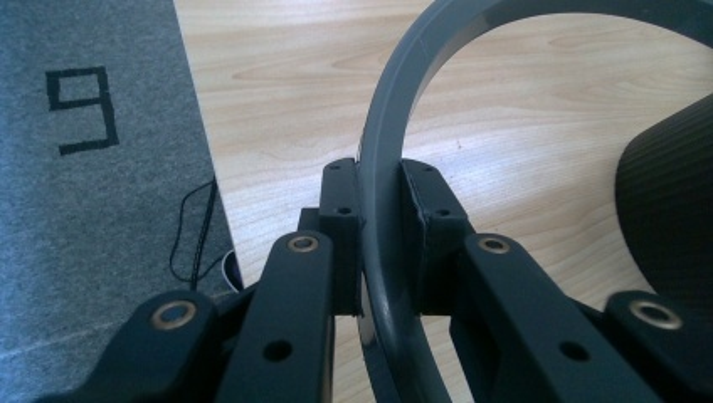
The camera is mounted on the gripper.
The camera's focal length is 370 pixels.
[request] Find out if point column 602, row 256 is farther than 0.2m from the camera
Write 1 for yes and 0 for no.
[reply] 1
[request] depth from camera for point column 623, row 232
[reply] approximately 0.301m
[request] In terms of depth, which comes first from the camera: point column 157, row 219 or point column 427, row 148?
[reply] point column 427, row 148
[request] Compare point column 237, row 158 with point column 52, row 311: which one is closer to the camera?
[reply] point column 237, row 158
[request] Point column 668, row 157 is how far from the camera?
[reply] approximately 0.276m
[request] Estimate, in the real 3D scene, the distance from point column 427, row 148 to point column 237, row 158.
[reply] approximately 0.141m
[request] Point column 623, row 232 is how far from point column 157, row 219?
[reply] approximately 0.852m
